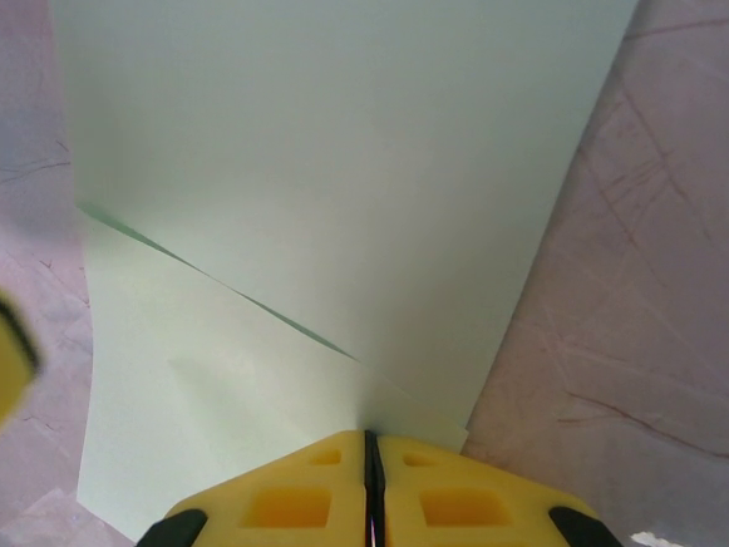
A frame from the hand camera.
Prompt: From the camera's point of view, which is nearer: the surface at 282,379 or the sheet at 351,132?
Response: The nearer one is the sheet at 351,132.

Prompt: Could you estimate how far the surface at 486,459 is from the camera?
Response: Looks like 3.1 inches.

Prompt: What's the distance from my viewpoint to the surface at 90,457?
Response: About 6.5 inches.

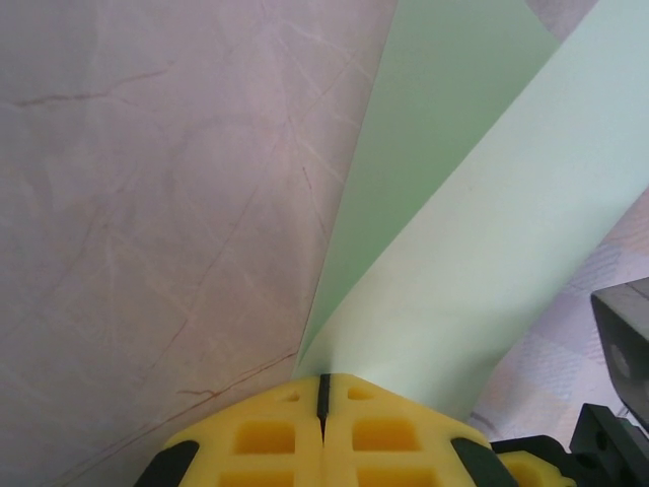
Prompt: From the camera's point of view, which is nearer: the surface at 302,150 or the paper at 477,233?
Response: The nearer one is the surface at 302,150.

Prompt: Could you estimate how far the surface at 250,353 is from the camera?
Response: Looks like 3.0 inches.

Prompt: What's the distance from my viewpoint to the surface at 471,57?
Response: About 3.4 inches.

